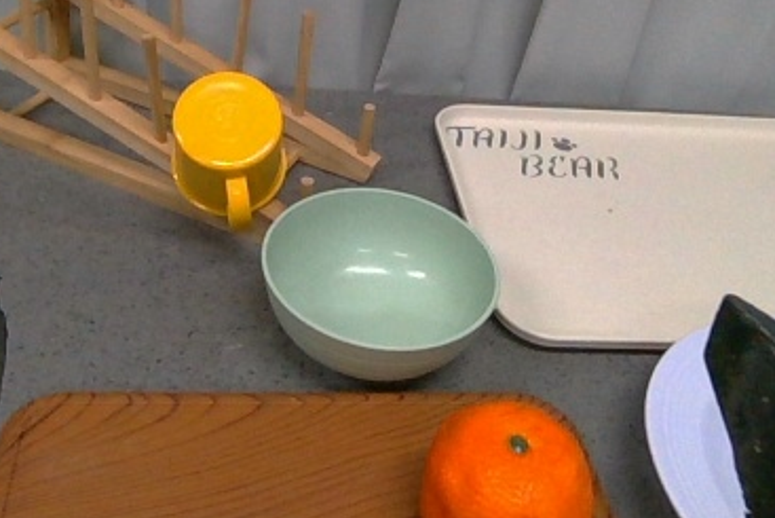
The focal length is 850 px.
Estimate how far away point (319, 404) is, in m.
0.452
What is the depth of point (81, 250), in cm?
56.6
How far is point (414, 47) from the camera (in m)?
0.741
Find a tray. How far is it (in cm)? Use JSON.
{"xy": [621, 220], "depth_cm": 63.1}
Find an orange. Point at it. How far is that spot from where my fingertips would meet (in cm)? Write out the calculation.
Where the fingertips would meet: pixel (357, 318), depth ≈ 10.2 cm
Orange: pixel (509, 485), depth ≈ 34.3 cm
Ahead = object depth - fingertip depth = 34.3 - 10.2 = 24.1 cm
Right of the fingertips ≈ 8.7 cm
Down from the fingertips ≈ 11.2 cm
Straight-line distance = √(ahead² + right² + down²) = √(24.1² + 8.7² + 11.2²) = 28.0 cm
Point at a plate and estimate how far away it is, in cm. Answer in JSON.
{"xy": [678, 373], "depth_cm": 46.5}
